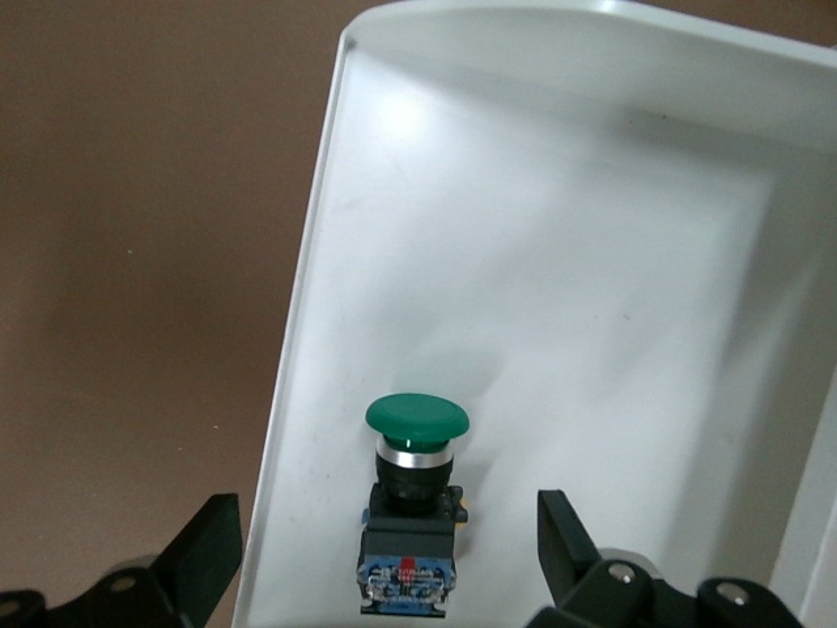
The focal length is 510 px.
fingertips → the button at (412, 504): 0.02 meters
